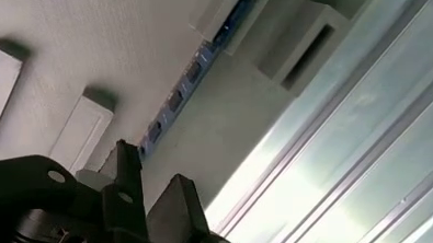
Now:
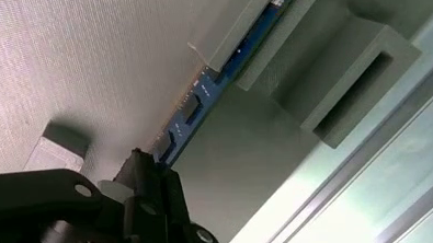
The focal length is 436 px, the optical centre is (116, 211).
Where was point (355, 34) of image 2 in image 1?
[309, 13]
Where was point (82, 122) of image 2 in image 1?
[110, 86]
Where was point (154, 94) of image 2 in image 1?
[164, 63]
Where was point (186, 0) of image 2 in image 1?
out of view
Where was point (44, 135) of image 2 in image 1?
[82, 97]
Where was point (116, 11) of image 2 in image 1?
[136, 1]
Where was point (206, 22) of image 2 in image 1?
[202, 8]
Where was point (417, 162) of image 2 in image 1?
[369, 113]
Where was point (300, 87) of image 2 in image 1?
[273, 54]
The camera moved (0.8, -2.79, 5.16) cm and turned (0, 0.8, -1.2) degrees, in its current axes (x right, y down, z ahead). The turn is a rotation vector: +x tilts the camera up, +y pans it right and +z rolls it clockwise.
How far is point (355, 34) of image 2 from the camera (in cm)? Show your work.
In image 1: (309, 13)
Lens distortion: small
Without the rotation = (309, 13) rotated by (0, -0.8, 1.2) degrees = (306, 18)
Disparity in x = 306 − 355 = -49 px
Pixels from centre = 306 − 116 = 190 px
Depth = (focal length × move right − pixels from centre × move ahead) / disparity = (436 × 0.8 − 190 × 5.16) / (-49) = (348.8 − 980.4) / (-49) = -631.6 / (-49) = 12.9 cm
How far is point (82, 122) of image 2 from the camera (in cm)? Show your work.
In image 1: (110, 86)
Lens distortion: small
Without the rotation = (110, 86) rotated by (0, -0.8, 1.2) degrees = (107, 86)
Disparity in y = 86 − 122 = -36 px
Pixels from centre = 86 − 211 = -125 px
Depth = (focal length × move down − pixels from centre × move ahead) / disparity = (436 × (-2.79) − (-125) × 5.16) / (-36) = (-1216.44 − (-645)) / (-36) = -571.44 / (-36) = 15.9 cm
